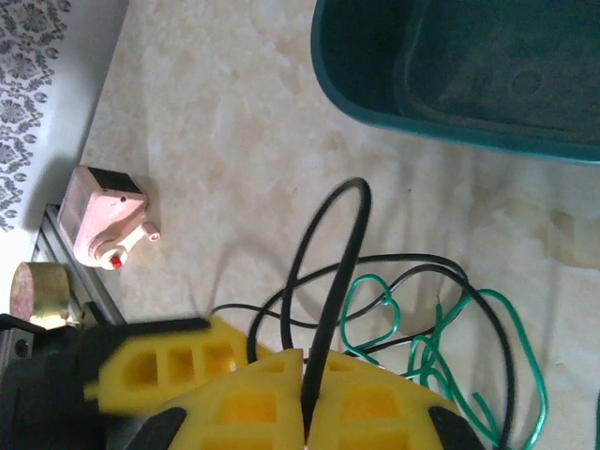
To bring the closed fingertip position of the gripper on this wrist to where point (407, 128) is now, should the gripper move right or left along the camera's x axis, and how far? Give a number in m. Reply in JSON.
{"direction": "right", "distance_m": 0.039}

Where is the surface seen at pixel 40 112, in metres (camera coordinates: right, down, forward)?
(-0.350, -0.157, 0.493)

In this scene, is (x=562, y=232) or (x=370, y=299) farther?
(x=370, y=299)

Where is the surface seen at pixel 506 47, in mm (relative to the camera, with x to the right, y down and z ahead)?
(99, -87, 175)

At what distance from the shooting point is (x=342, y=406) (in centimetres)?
7.1

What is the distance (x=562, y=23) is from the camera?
0.162m

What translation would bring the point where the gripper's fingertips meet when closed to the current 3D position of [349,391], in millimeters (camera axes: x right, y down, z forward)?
(9, -4, -23)

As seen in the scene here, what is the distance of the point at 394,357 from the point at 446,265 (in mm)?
59

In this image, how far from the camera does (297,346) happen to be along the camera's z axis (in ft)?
0.803

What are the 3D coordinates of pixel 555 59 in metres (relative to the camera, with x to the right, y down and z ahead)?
(0.114, -0.076, 0.163)

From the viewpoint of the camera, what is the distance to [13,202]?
52.6 cm

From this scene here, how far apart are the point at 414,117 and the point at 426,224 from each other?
0.058 meters

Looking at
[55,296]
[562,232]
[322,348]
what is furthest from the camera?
[55,296]

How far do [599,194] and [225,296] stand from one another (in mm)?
241

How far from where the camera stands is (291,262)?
0.253m

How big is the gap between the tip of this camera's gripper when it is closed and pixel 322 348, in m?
0.025

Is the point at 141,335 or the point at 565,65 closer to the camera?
the point at 141,335

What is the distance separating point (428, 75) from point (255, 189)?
142mm

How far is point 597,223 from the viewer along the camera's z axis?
0.152m

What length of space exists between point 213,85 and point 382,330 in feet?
0.809

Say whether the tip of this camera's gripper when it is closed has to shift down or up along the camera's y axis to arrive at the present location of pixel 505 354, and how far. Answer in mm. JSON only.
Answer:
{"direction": "down", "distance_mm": 23}

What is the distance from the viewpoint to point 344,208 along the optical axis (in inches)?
9.04

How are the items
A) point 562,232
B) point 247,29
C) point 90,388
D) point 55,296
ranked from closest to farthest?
point 90,388 → point 562,232 → point 247,29 → point 55,296

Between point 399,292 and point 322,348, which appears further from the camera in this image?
point 399,292

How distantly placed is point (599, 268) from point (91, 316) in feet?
1.514

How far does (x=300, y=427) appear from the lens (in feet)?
0.193

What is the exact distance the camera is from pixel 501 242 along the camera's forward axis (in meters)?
0.174
